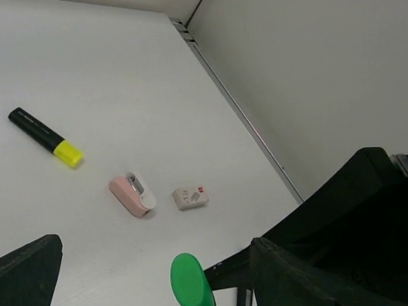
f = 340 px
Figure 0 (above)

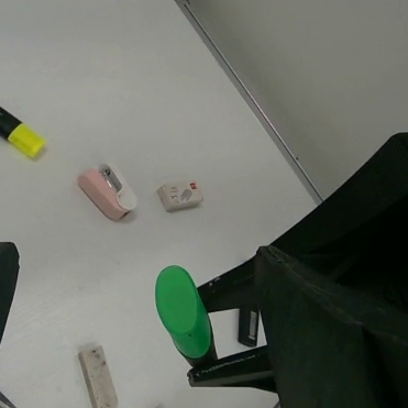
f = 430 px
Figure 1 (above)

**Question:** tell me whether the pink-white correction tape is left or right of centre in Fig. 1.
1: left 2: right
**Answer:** 1

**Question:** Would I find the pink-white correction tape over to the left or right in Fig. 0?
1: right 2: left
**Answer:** 2

